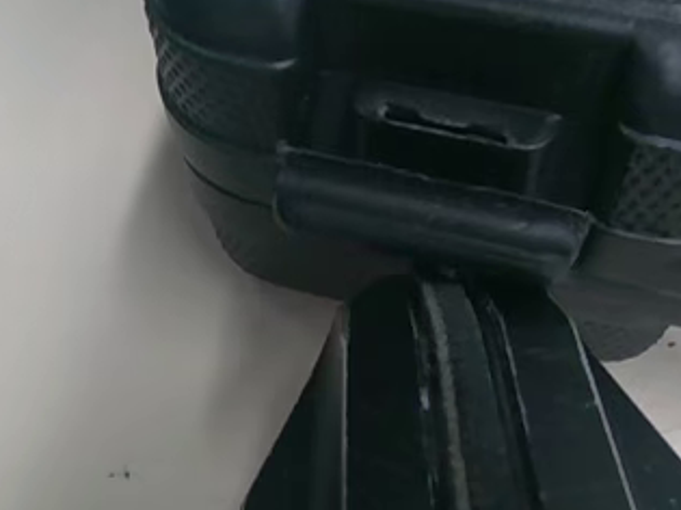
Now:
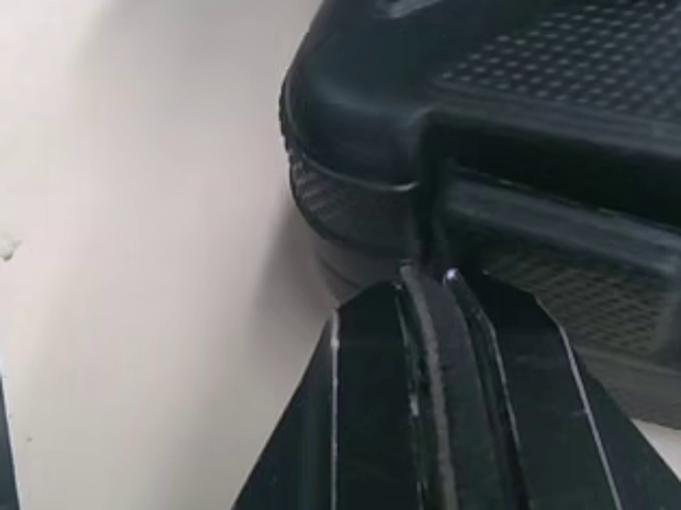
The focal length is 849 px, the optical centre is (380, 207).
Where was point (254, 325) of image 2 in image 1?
[122, 261]
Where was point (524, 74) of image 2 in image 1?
out of view
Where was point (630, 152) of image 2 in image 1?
[523, 18]
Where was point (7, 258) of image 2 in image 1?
out of view
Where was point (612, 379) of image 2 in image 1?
hidden
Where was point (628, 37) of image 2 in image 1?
out of view
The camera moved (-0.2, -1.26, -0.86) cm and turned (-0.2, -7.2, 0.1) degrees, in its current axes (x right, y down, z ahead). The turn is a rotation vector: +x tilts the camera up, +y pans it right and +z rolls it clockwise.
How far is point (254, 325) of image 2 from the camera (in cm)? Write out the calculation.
Match in image 1: (122, 261)
Lens distortion: small
With the camera's turn undone = (122, 261) rotated by (0.2, 7.2, -0.1) degrees = (235, 257)
Disparity in y = 257 − 325 = -68 px
Pixels from centre = 257 − 207 = 50 px
Depth = (focal length × move down − pixels from centre × move ahead) / disparity = (849 × (-1.26) − 50 × (-0.86)) / (-68) = (-1069.74 − (-43)) / (-68) = -1026.74 / (-68) = 15.1 cm
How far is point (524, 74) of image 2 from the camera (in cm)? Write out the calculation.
Match in image 1: out of view, so can't triangulate
Estimated depth ≈ 9.2 cm
